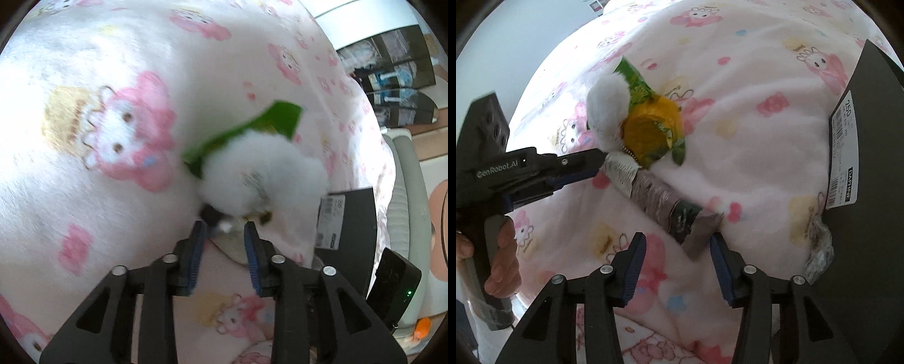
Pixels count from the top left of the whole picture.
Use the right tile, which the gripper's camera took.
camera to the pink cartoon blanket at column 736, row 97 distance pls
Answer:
13.9 cm
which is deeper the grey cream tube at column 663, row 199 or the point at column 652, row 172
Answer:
the point at column 652, row 172
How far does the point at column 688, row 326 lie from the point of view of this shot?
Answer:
10.8 cm
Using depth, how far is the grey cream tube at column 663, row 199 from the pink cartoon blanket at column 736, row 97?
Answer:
11.5 cm
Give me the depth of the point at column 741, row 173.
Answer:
12.6 cm
